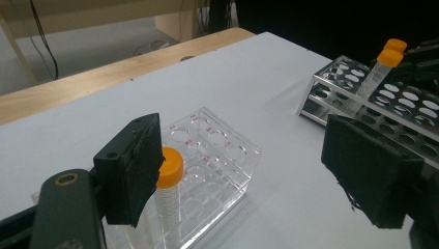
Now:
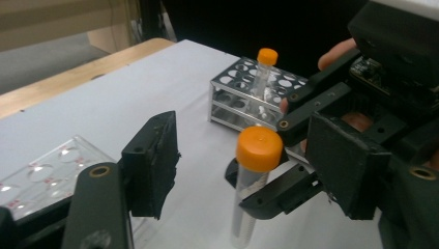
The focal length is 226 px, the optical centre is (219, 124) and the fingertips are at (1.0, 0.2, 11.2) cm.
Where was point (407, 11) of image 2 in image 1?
out of view
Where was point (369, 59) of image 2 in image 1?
out of view
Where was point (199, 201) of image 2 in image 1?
[294, 189]
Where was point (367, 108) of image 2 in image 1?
out of view
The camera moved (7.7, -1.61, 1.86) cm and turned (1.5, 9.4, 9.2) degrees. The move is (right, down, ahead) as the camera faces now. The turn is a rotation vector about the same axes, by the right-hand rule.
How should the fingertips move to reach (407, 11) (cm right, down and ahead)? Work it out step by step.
Match in image 1: out of view, so can't triangulate
Depth by eye: about 10.0 cm
Right of the camera = (x - centre x) * depth / focal length = (407 - 219) * 10.0 / 226 = 8.3 cm
Down from the camera = (y - centre y) * depth / focal length = (11 - 124) * 10.0 / 226 = -5.0 cm
From the fingertips = (right, down, depth) - fingertips = (8.3, -5.0, 10.0) - (1.0, 0.2, 11.2) = (7.3, -5.2, -1.2) cm
Between the fingers? no
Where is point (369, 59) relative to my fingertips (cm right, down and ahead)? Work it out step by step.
Match in image 1: out of view, so can't triangulate
Depth by eye: about 13.7 cm
Right of the camera = (x - centre x) * depth / focal length = (369 - 219) * 13.7 / 226 = 9.1 cm
Down from the camera = (y - centre y) * depth / focal length = (59 - 124) * 13.7 / 226 = -3.9 cm
From the fingertips = (right, down, depth) - fingertips = (9.1, -3.9, 13.7) - (1.0, 0.2, 11.2) = (8.1, -4.1, 2.5) cm
Between the fingers? no
